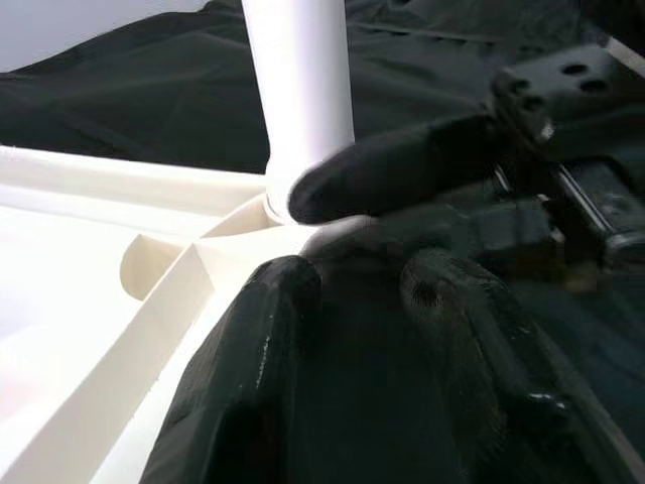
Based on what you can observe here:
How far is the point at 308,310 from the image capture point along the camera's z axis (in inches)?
3.52

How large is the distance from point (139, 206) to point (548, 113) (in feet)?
0.593

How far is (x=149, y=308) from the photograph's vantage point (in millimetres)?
142

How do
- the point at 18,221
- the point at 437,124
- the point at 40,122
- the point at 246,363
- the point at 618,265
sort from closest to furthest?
the point at 246,363 < the point at 618,265 < the point at 437,124 < the point at 18,221 < the point at 40,122

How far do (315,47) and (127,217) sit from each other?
0.409 ft

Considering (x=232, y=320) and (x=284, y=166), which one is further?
(x=284, y=166)

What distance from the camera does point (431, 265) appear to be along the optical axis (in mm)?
92

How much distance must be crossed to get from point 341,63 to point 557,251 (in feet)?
0.305

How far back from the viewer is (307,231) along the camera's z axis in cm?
15.1

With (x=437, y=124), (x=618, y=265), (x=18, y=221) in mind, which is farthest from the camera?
(x=18, y=221)

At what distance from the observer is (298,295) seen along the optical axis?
85 millimetres

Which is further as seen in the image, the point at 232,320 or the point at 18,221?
the point at 18,221

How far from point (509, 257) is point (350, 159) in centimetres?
5.9

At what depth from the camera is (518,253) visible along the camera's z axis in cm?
10.3

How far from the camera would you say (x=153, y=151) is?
26.7 centimetres

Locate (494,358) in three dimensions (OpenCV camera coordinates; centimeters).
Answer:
(2.5, 1.8, 6.1)

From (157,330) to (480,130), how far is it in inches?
5.00

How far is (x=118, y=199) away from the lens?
0.684 ft

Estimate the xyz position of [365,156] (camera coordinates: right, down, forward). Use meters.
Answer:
(0.013, -0.028, 0.134)

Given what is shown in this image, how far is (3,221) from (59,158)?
1.63 inches

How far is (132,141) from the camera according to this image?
27.9cm

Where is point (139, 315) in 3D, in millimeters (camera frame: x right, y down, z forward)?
(-63, 25, 138)
